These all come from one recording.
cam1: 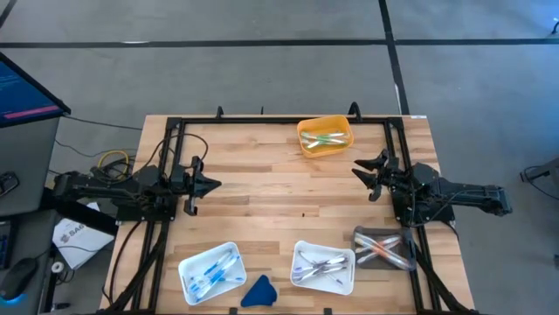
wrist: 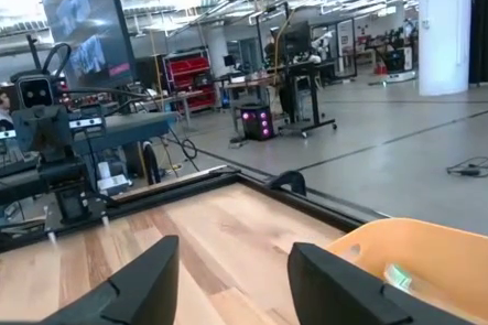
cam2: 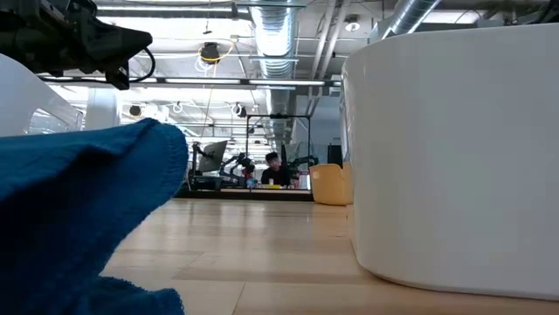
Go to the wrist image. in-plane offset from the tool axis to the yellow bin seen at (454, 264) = 22 cm right, 12 cm down
